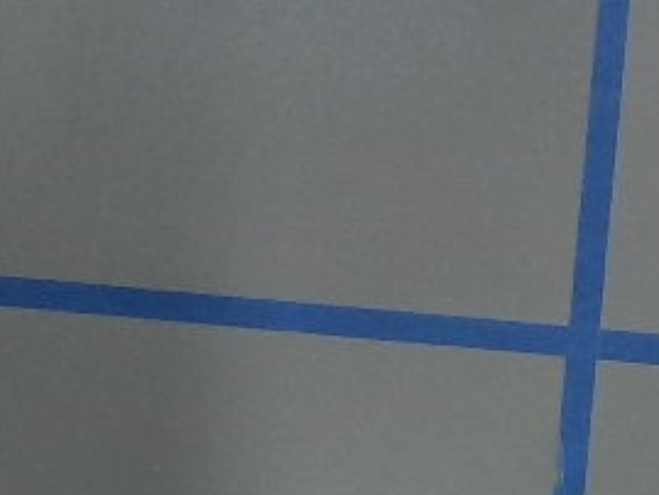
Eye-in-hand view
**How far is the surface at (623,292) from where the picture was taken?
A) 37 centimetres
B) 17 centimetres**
A)

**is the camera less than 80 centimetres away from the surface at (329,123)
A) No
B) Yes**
B)

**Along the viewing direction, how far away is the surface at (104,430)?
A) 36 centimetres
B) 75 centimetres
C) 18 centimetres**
A)

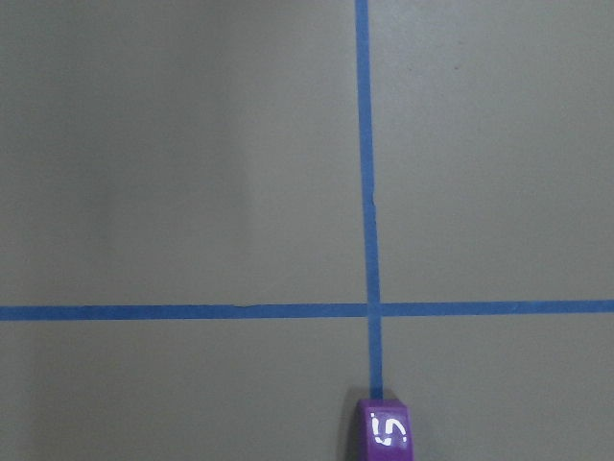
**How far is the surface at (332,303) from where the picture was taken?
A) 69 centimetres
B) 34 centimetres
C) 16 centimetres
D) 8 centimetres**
B)

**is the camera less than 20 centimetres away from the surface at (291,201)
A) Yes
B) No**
B)

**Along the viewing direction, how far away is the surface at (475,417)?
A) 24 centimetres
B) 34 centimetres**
B)

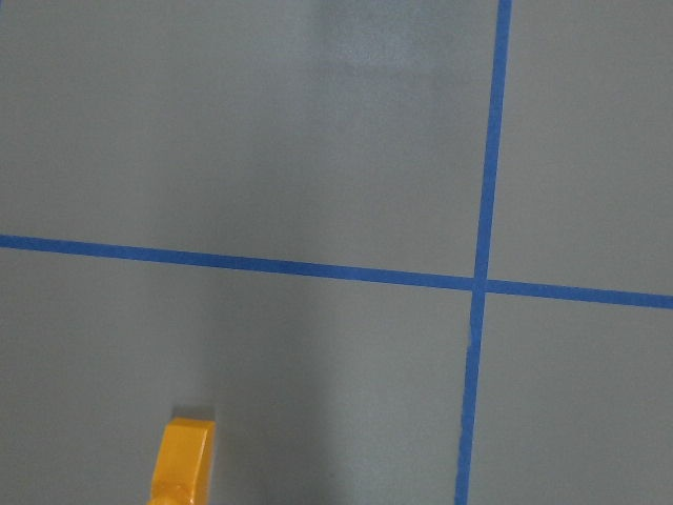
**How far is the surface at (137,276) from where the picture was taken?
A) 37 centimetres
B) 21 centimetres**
A)

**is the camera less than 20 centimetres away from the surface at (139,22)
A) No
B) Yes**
A)

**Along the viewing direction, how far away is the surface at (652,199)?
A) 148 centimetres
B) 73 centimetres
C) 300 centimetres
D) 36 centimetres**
D)

